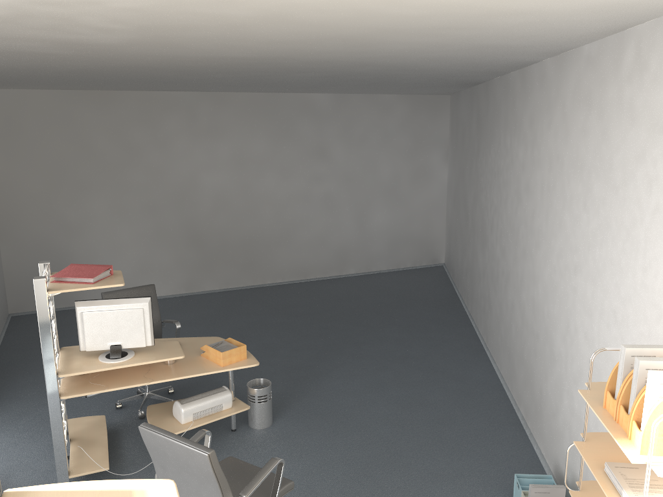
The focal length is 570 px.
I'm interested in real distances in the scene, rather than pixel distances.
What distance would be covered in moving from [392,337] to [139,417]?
3100 millimetres

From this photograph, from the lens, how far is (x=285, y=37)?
10.5ft

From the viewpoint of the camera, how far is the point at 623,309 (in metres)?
3.02

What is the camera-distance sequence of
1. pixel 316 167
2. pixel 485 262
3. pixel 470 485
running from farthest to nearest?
pixel 316 167
pixel 485 262
pixel 470 485

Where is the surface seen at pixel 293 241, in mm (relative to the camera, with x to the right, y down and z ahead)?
(-609, -109, 9237)

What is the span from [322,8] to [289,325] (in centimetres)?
538

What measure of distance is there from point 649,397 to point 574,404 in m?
1.88

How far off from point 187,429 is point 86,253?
459 centimetres

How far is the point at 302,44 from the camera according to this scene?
3452 millimetres

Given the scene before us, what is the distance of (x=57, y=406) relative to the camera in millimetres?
3877

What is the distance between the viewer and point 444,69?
515 centimetres

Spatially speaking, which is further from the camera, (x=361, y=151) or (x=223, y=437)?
(x=361, y=151)

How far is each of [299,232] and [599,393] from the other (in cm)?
703

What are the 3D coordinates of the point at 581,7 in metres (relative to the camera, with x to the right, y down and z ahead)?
(1.05, -1.01, 2.41)

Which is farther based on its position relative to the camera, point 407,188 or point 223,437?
point 407,188

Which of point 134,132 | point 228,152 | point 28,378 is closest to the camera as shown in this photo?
point 28,378

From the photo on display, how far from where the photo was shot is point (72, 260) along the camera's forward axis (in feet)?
26.3

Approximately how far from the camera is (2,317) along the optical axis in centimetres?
727

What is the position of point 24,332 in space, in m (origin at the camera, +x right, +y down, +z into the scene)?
(-3.84, 1.06, 7.17)

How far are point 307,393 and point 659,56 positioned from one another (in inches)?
159

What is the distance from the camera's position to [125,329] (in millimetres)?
4118

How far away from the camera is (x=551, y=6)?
2393 millimetres

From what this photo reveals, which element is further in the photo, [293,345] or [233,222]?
[233,222]
